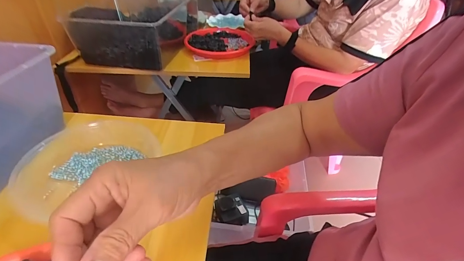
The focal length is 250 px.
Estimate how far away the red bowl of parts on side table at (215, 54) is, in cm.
92.5
